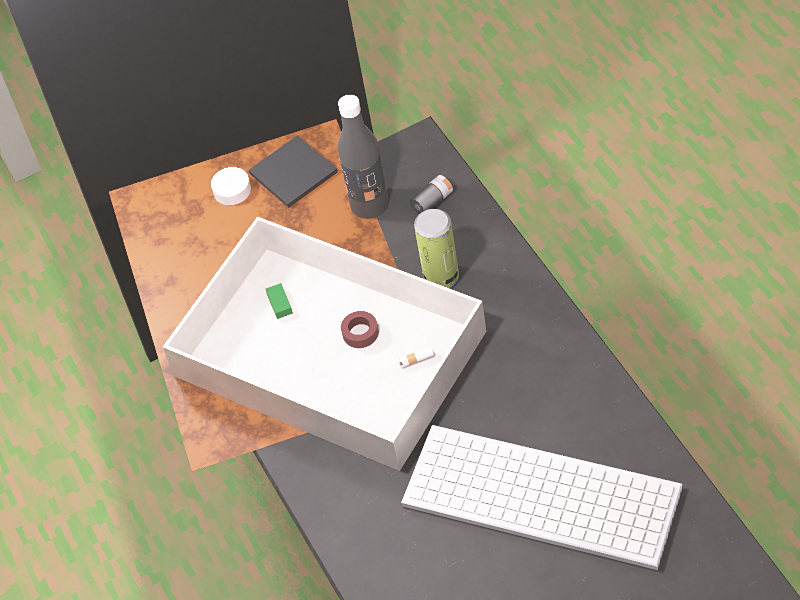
Q1. Estimate the distance from the camera to the spot at (625, 195). Answer in a sentence.
A1. The camera is separated from the spot at (625, 195) by 3.73 metres.

Q2. Quick check: how far is the spot at (625, 195) from the cap at (231, 186)? Answer in a sentence.
A2. The cap at (231, 186) lies at a distance from the spot at (625, 195) of about 1.05 metres.

Q3. Checking: how far is the cap at (231, 186) from my camera right now? Answer in a sentence.
A3. Relative to the camera, the cap at (231, 186) sits at a depth of 2.95 metres.

